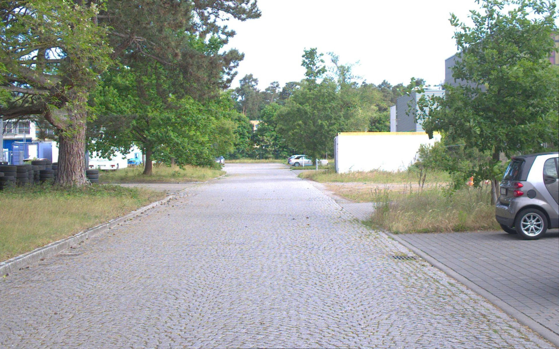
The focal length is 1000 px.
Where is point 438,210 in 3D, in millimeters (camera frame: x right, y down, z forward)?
(3467, 855, 21542)

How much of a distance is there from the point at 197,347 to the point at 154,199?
78.5ft

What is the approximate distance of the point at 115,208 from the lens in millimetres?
25333

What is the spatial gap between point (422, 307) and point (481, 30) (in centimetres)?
1369

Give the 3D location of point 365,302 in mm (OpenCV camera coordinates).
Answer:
(947, 1406, 10734)

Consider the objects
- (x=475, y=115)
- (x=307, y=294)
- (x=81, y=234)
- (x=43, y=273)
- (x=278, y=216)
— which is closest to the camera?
(x=307, y=294)

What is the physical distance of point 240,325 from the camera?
891 cm

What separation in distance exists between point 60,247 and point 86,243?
1974 mm

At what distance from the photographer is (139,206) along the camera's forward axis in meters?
28.1

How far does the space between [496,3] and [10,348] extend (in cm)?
1603

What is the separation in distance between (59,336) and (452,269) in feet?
23.7

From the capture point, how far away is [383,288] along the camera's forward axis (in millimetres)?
11848

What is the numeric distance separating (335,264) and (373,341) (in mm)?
6151

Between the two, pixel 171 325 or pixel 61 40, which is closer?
pixel 171 325

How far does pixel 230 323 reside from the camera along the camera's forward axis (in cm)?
915

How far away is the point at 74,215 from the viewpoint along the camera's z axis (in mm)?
21670

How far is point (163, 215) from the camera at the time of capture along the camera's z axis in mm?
26669

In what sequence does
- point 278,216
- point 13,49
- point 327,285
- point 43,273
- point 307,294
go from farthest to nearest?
point 278,216 → point 13,49 → point 43,273 → point 327,285 → point 307,294

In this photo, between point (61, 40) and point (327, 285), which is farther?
point (61, 40)

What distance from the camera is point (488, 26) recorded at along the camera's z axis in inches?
886

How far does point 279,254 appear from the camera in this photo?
52.2ft

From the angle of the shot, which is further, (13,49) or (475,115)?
(13,49)

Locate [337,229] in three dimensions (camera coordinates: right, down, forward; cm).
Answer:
(127, 124, 2135)
